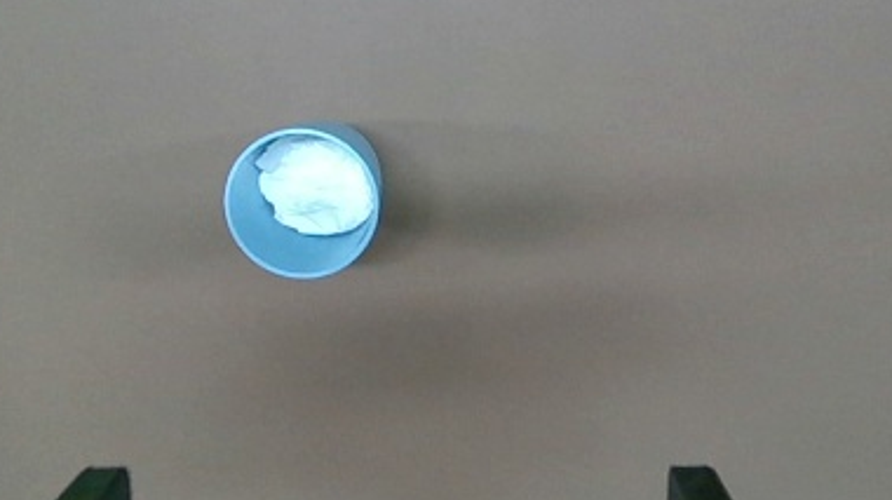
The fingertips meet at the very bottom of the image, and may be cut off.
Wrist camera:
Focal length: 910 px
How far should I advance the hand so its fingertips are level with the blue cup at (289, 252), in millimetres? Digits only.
335
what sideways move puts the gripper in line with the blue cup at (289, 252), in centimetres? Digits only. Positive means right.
-8.4
